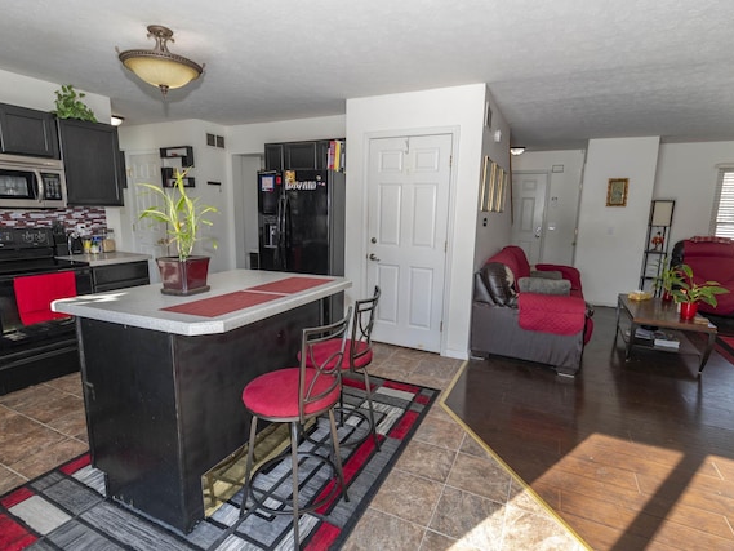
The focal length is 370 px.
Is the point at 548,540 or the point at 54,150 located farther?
the point at 54,150

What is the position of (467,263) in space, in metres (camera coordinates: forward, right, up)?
(3.48, 0.95, 0.11)

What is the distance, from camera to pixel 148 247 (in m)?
5.38

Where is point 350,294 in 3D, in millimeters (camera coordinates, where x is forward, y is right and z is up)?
(4195, -182, -216)

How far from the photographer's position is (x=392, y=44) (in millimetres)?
2509

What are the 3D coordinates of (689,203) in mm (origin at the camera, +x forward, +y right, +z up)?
(5478, 4865, 1090)

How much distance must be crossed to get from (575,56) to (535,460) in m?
2.71

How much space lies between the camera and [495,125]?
3.88 m

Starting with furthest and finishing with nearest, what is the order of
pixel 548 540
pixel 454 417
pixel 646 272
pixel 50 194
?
1. pixel 646 272
2. pixel 50 194
3. pixel 454 417
4. pixel 548 540

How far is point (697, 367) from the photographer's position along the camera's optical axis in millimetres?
3386

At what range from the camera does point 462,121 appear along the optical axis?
332cm

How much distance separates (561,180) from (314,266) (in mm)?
4787

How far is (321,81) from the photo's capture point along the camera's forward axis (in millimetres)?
3285

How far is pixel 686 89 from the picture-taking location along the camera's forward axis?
3253 millimetres

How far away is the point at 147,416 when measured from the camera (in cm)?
160

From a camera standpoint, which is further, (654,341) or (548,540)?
(654,341)

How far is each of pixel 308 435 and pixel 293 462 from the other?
2.64ft

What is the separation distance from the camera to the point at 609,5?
1.96 meters

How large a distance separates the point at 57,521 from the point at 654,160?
7.00 meters

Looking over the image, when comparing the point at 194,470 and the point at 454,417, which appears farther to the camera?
the point at 454,417

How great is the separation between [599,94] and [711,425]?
2.90 m

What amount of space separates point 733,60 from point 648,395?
254 cm

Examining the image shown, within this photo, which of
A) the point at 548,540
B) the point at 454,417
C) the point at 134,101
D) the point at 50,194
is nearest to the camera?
the point at 548,540
